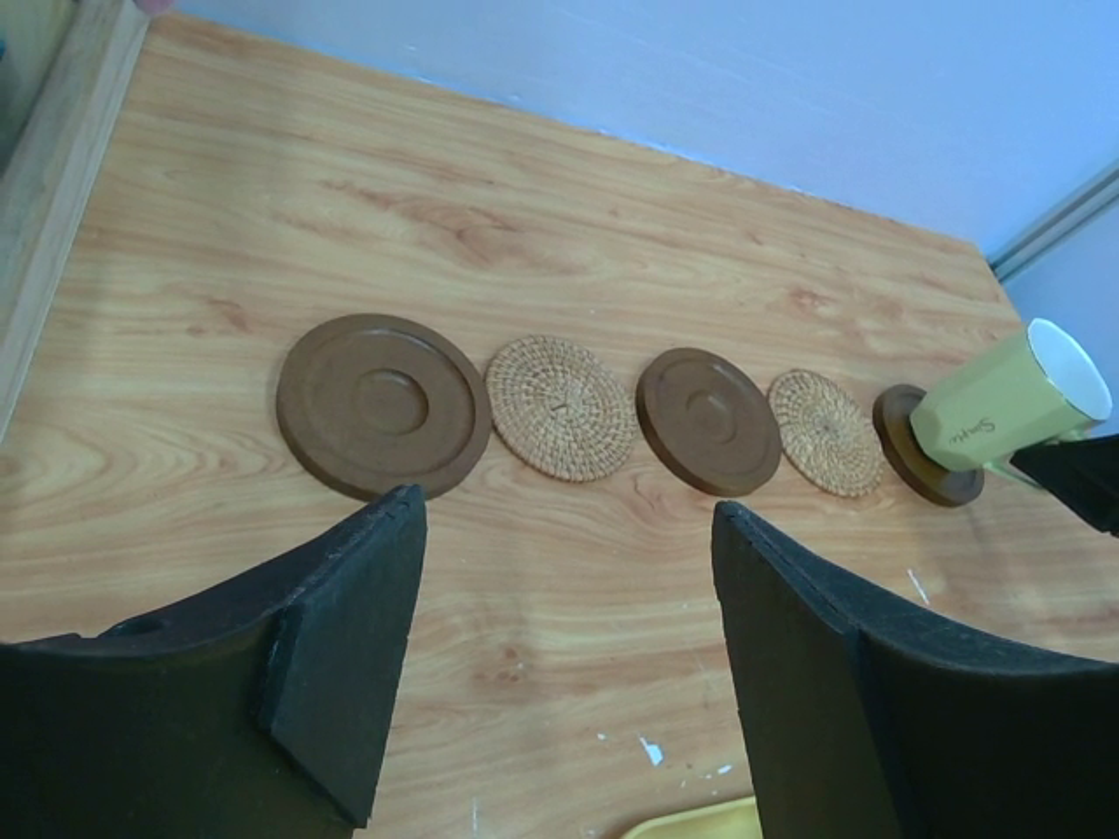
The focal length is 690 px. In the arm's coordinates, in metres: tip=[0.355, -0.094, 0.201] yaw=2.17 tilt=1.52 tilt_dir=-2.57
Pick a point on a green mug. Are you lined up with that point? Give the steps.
Green mug: at (1035, 388)
Spot straight below the gripper: (384, 708)
Error right in the image ≈ 0.372 m
Error up in the image ≈ 0.222 m
Image right, in the arm's axes = (cos(yaw), sin(yaw)) = (cos(2.17), sin(2.17)) = (-0.564, 0.826)
Image up, in the arm's axes = (-sin(yaw), cos(yaw)) = (-0.826, -0.564)
Move = error right × image right + error up × image up = 0.372 × (-0.564, 0.826) + 0.222 × (-0.826, -0.564) = (-0.393, 0.182) m
Goal = tip + move = (0.355, -0.094) + (-0.393, 0.182) = (-0.038, 0.088) m
Distance to move = √((-0.393)² + 0.182²) = 0.433 m
Lined up (within 0.02 m)? 0.433 ≥ 0.02, so no
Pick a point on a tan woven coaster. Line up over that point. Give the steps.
Tan woven coaster: at (565, 418)
Spot straight below the gripper: (384, 708)
Error right in the image ≈ 0.075 m
Error up in the image ≈ 0.169 m
Image right, in the arm's axes = (cos(yaw), sin(yaw)) = (cos(2.17), sin(2.17)) = (-0.564, 0.826)
Image up, in the arm's axes = (-sin(yaw), cos(yaw)) = (-0.826, -0.564)
Move = error right × image right + error up × image up = 0.075 × (-0.564, 0.826) + 0.169 × (-0.826, -0.564) = (-0.182, -0.033) m
Goal = tip + move = (0.355, -0.094) + (-0.182, -0.033) = (0.173, -0.127) m
Distance to move = √((-0.182)² + (-0.033)²) = 0.185 m
Lined up before the move (within 0.02 m)? 0.185 ≥ 0.02, so no
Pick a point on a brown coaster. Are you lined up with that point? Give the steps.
Brown coaster: at (382, 406)
Spot straight below the gripper: (384, 708)
Error right in the image ≈ -0.030 m
Error up in the image ≈ 0.142 m
Image right, in the arm's axes = (cos(yaw), sin(yaw)) = (cos(2.17), sin(2.17)) = (-0.564, 0.826)
Image up, in the arm's axes = (-sin(yaw), cos(yaw)) = (-0.826, -0.564)
Move = error right × image right + error up × image up = -0.030 × (-0.564, 0.826) + 0.142 × (-0.826, -0.564) = (-0.100, -0.105) m
Goal = tip + move = (0.355, -0.094) + (-0.100, -0.105) = (0.255, -0.199) m
Distance to move = √((-0.100)² + (-0.105)²) = 0.145 m
Lined up (within 0.02 m)? 0.145 ≥ 0.02, so no
